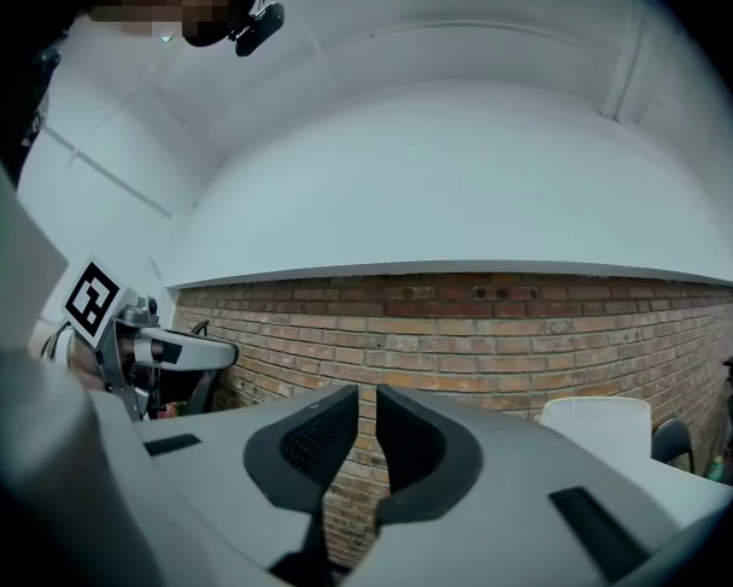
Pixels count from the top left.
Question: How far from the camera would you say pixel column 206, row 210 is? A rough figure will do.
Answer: around 129 centimetres

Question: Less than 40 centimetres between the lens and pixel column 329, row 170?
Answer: no

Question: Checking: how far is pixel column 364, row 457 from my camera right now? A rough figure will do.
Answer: around 51 centimetres

